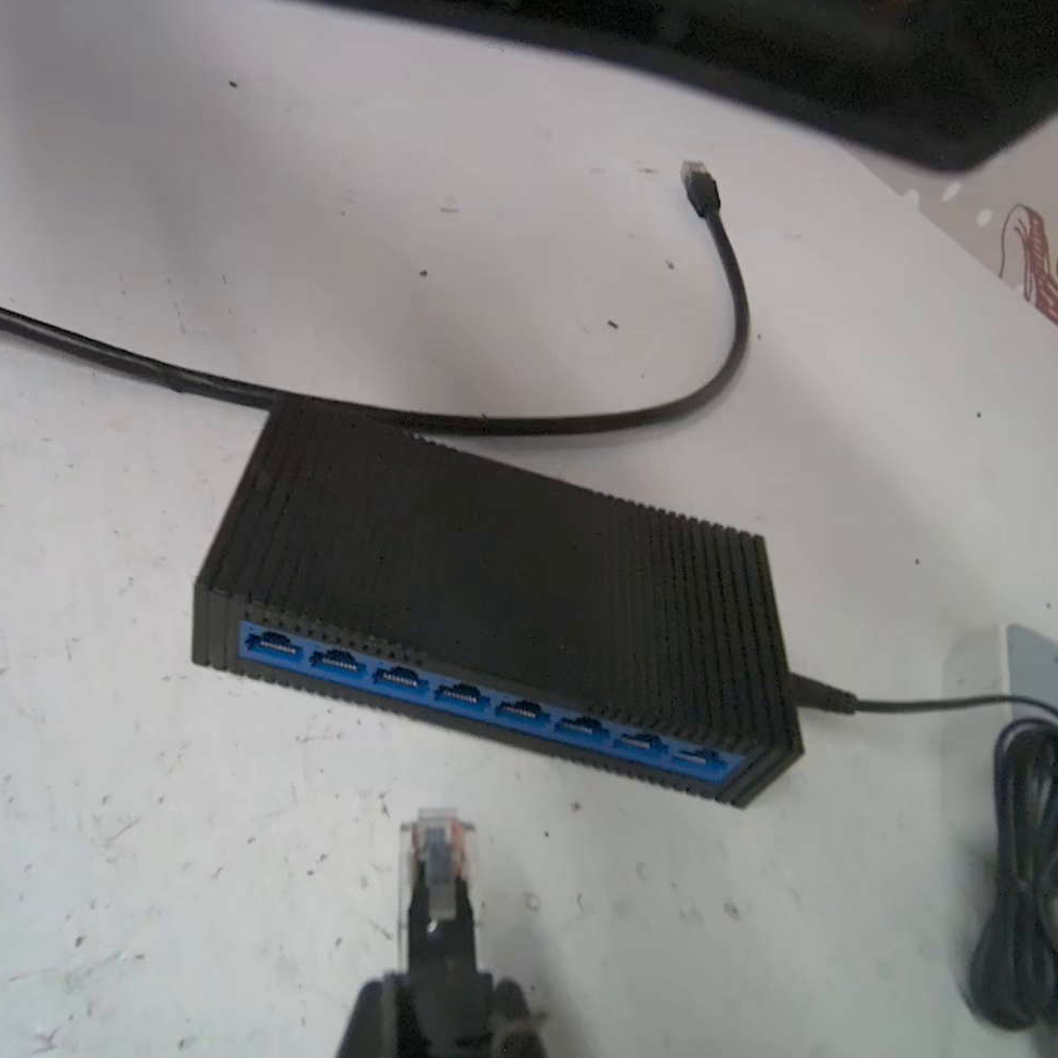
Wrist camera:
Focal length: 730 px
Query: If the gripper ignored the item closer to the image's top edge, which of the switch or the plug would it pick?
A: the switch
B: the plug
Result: B
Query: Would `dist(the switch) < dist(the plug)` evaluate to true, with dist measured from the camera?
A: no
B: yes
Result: A
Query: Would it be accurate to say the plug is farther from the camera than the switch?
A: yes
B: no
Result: B
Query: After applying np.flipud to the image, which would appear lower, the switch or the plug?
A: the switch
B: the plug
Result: A
